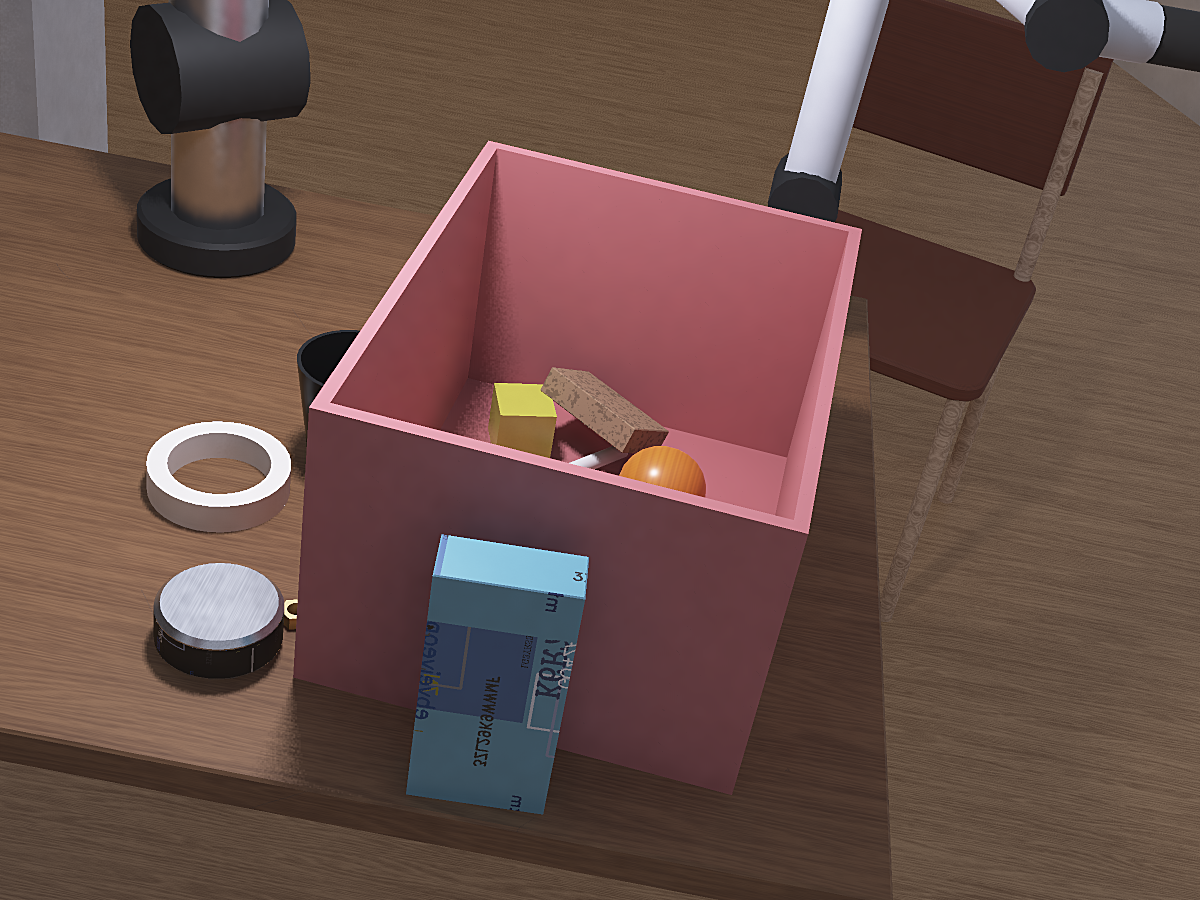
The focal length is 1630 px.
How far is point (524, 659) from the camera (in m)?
0.942
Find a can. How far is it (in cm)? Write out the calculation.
Location: (218, 621)
Edges: (153, 621), (283, 621)
Size in pixels = 283 − 153 = 130 px
Physical size ≈ 8.3 cm
Depth = focal length × physical size / size in pixels = 1630 × 8.3 / 130 = 104.1 cm
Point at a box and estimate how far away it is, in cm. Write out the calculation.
Location: (495, 672)
Edges: (422, 664), (567, 686)
Size in pixels = √((567 − 422)² + (686 − 664)²) = 147 px
Physical size ≈ 8.6 cm
Depth = focal length × physical size / size in pixels = 1630 × 8.6 / 147 = 95.4 cm
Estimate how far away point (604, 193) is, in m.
1.272
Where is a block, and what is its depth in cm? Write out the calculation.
Location: (522, 418)
Edges: (490, 413), (555, 422)
Size in pixels = √((555 − 490)² + (422 − 413)²) = 66 px
Physical size ≈ 5.2 cm
Depth = focal length × physical size / size in pixels = 1630 × 5.2 / 66 = 128.4 cm
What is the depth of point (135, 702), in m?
1.042
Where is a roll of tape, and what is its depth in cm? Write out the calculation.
Location: (218, 506)
Edges: (147, 477), (290, 477)
Size in pixels = 290 − 147 = 143 px
Physical size ≈ 10.3 cm
Depth = focal length × physical size / size in pixels = 1630 × 10.3 / 143 = 117.4 cm
